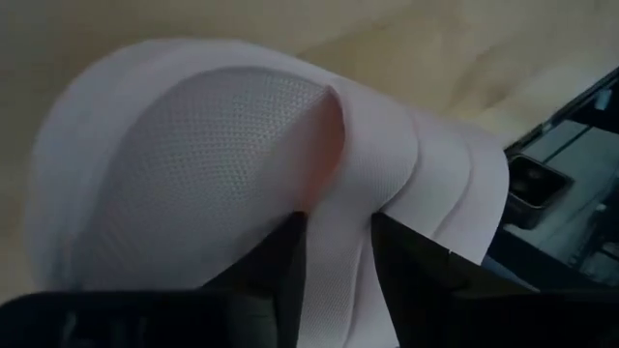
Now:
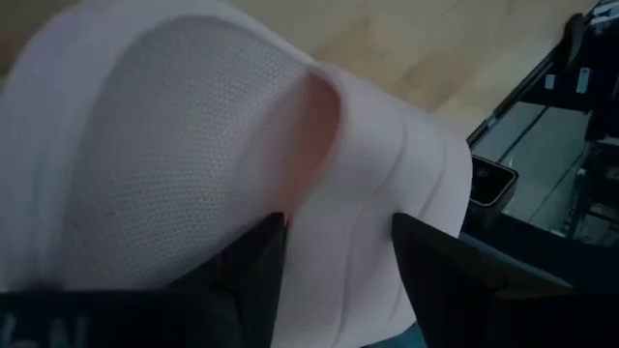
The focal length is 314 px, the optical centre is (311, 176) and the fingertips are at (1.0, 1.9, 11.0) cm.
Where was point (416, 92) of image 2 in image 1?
[476, 85]
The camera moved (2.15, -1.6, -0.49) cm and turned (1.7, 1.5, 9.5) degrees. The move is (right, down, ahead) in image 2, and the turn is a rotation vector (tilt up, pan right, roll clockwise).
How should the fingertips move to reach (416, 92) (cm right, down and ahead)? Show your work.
In image 1: (476, 85)
Lens distortion: small
Corrected for the turn = (476, 85) rotated by (-1.7, -1.5, -9.5) degrees = (448, 71)
Disparity in x = 448 - 416 = 32 px
Pixels from centre = 448 - 311 = 137 px
Depth = (focal length · move right - pixels from centre · move ahead) / disparity = (314 · 2.15 - 137 · (-0.49)) / 32 = (675.1 - (-67.13)) / 32 = 742.23 / 32 = 23.2 cm
Right of the camera = (x - centre x) · depth / focal length = (416 - 311) · 23.2 / 314 = 7.8 cm
Down from the camera = (y - centre y) · depth / focal length = (92 - 176) · 23.2 / 314 = -6.2 cm
From the fingertips = (right, down, depth) - fingertips = (7.8, -6.2, 23.2) - (1.0, 1.9, 11.0) = (6.8, -8.1, 12.2) cm
Between the fingers? no
